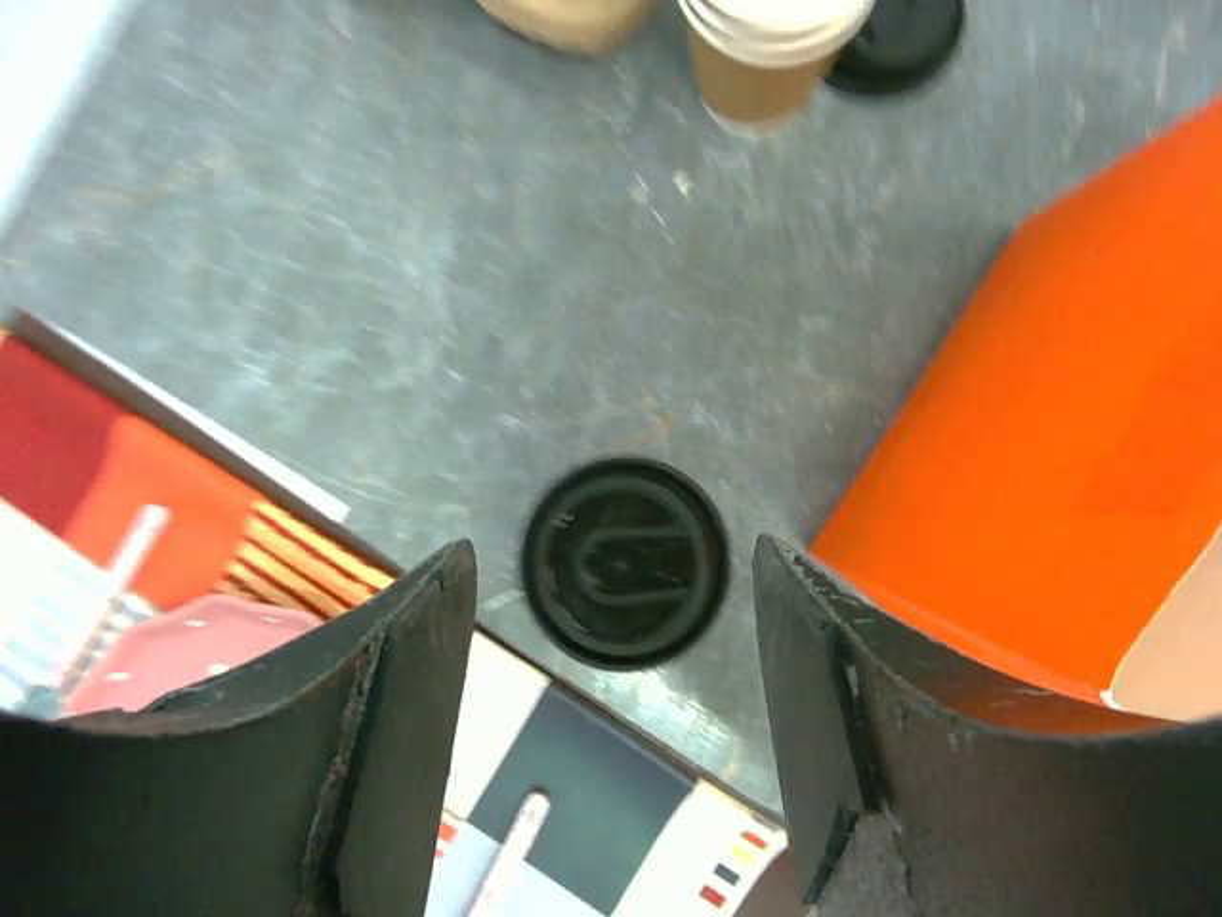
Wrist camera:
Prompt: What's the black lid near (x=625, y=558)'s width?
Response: approx. 8cm

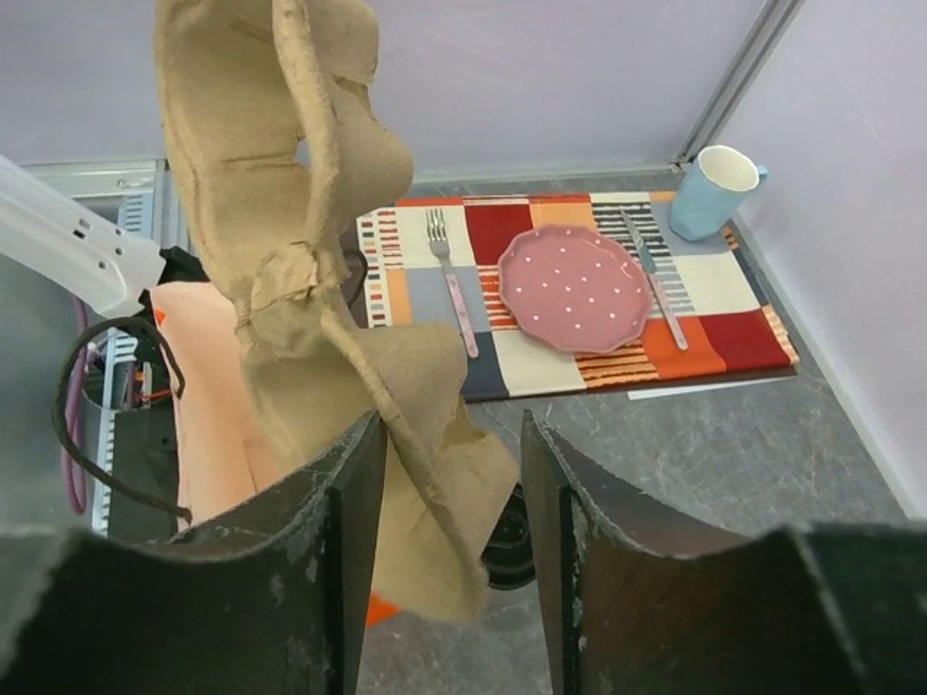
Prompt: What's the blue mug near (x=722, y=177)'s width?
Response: approx. 8cm

